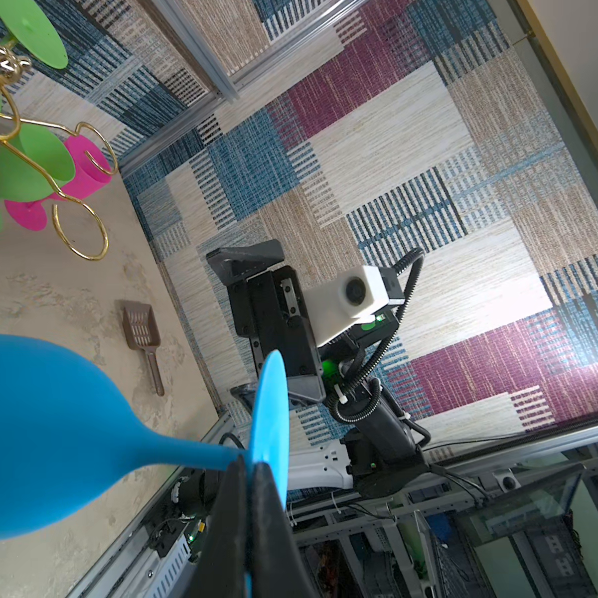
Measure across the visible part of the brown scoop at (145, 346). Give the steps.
Real size ≈ 19.4 cm
Endpoints: (134, 301), (157, 393)
Apparent size = sqrt((157 - 134)^2 + (393 - 301)^2) = 95 px
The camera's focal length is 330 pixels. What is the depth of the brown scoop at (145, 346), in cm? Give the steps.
Distance from the camera = focal length * real size / apparent size = 330 * 19.4 / 95 = 67.4 cm
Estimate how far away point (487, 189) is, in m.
0.719
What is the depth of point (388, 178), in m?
0.782
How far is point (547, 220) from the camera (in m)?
0.688
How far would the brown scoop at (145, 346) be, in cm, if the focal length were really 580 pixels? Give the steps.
Distance from the camera = focal length * real size / apparent size = 580 * 19.4 / 95 = 118.4 cm
